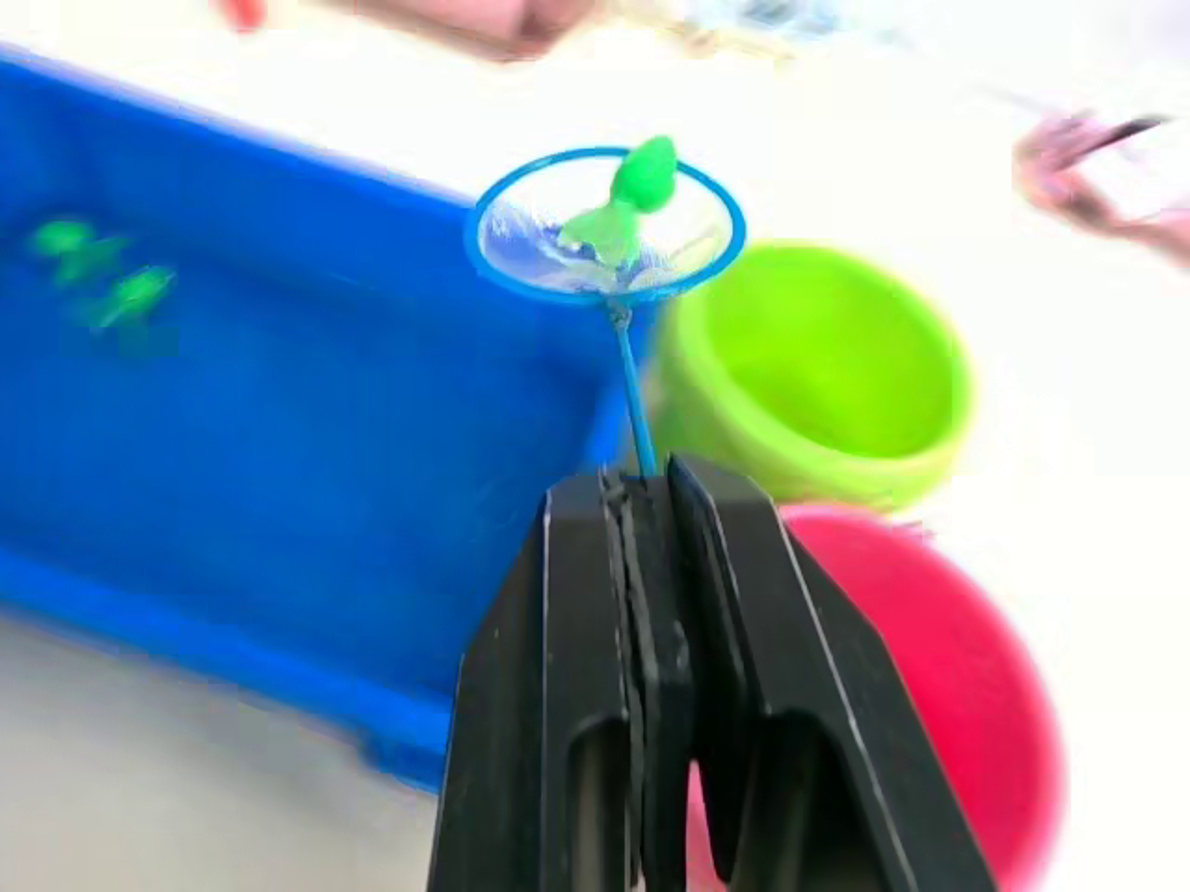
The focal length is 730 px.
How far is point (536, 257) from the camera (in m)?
0.188
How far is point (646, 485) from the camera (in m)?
0.085
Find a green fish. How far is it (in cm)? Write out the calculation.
Position in the image: (646, 175)
Opposite edges: (593, 249), (676, 158)
Size in pixels = √((676 - 593)² + (249 - 158)²) = 123 px
True size ≈ 3.4 cm
Distance = focal length × true size / size in pixels = 730 × 3.4 / 123 = 20.2 cm
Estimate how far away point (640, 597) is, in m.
0.067
